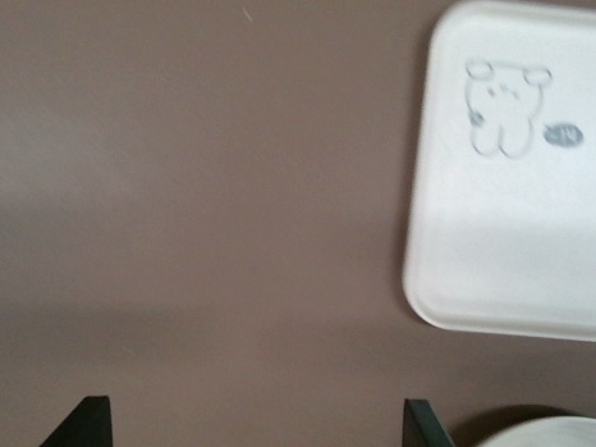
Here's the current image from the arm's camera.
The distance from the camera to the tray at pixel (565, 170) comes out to 34.8 cm.
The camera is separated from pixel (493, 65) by 34.0 cm.
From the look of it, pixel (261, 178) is 34.0 cm from the camera.
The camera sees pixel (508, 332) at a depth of 35.2 cm.
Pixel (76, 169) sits 33.2 cm from the camera.
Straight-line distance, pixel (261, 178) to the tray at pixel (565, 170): 21.2 cm.
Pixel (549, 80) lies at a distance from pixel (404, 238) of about 14.6 cm.
